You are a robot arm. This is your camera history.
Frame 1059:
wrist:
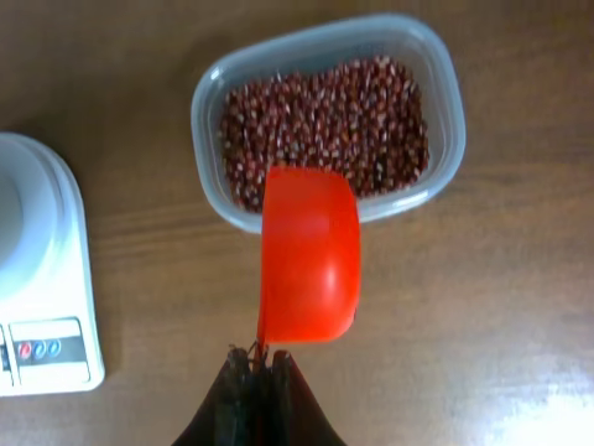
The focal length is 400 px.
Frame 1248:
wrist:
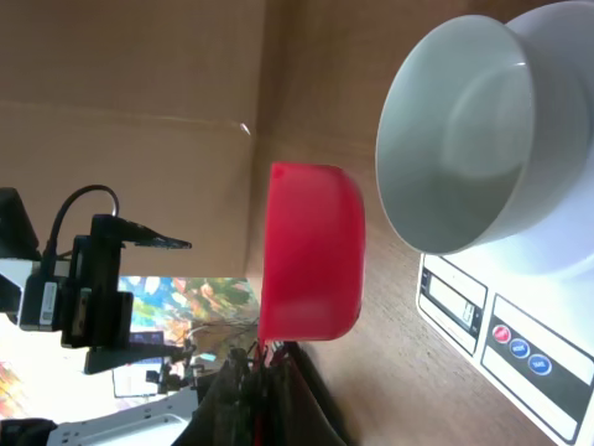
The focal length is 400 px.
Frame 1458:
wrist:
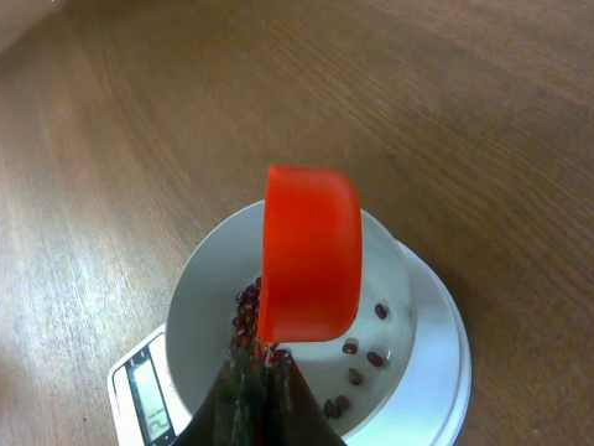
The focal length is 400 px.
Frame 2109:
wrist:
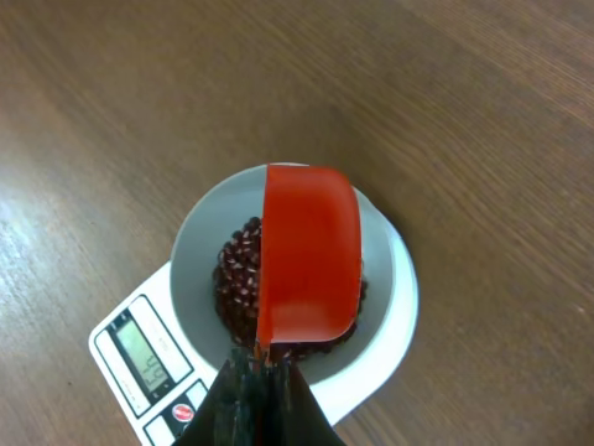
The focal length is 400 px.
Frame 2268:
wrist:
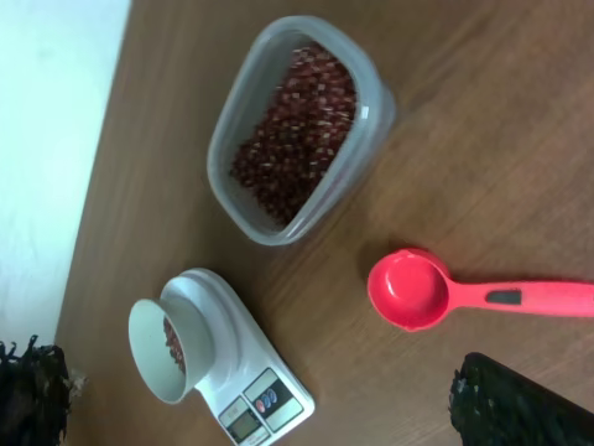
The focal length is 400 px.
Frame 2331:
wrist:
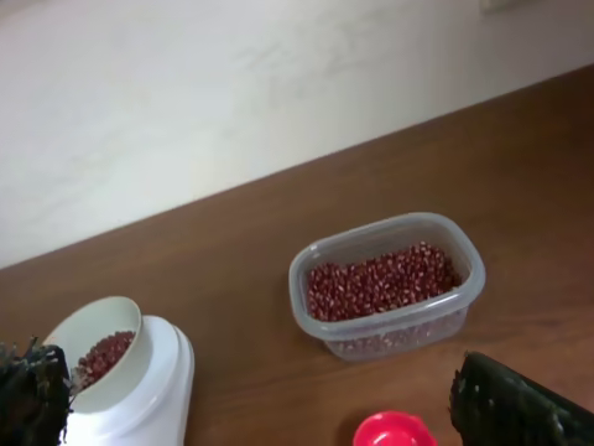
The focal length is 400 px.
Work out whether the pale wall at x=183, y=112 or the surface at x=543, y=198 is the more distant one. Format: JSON {"answer": "pale wall at x=183, y=112"}
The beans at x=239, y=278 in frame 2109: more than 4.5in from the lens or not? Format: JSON {"answer": true}
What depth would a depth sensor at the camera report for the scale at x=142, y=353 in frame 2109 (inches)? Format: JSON {"answer_in": 11}
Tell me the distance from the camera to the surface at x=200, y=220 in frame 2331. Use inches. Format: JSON {"answer_in": 26}
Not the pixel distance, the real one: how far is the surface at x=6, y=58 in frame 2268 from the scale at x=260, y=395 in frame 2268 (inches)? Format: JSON {"answer_in": 20}
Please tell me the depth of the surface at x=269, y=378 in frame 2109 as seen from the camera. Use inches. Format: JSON {"answer_in": 3}
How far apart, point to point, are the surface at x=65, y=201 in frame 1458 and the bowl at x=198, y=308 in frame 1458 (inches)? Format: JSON {"answer_in": 12}
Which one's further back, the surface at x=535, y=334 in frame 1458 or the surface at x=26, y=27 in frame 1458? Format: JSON {"answer": "surface at x=26, y=27 in frame 1458"}
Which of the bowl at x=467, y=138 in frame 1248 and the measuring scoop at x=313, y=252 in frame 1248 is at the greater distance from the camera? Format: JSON {"answer": "bowl"}
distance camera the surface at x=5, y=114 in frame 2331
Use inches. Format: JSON {"answer_in": 24}
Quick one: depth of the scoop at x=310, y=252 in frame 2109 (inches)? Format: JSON {"answer_in": 4}
